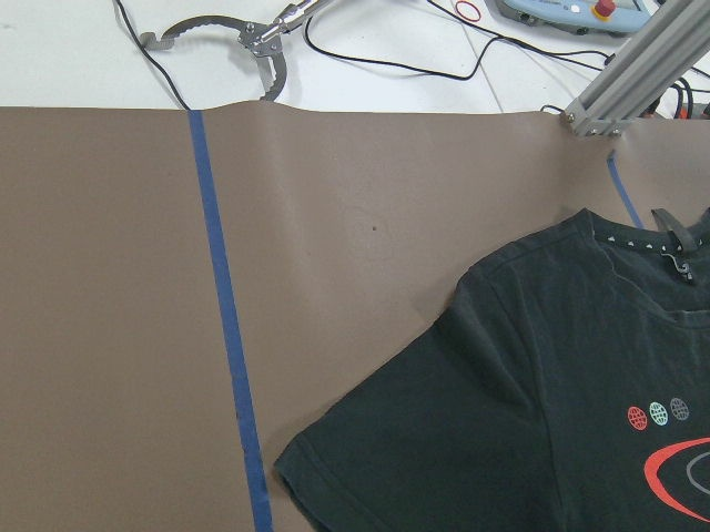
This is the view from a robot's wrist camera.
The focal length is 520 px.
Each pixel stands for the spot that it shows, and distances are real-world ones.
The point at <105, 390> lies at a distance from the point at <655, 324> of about 16.7 inches.
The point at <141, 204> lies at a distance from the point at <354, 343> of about 6.8 inches.
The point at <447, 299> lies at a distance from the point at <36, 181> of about 11.7 inches.
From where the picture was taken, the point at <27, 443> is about 10.7 inches away.
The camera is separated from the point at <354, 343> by 14.0 inches.
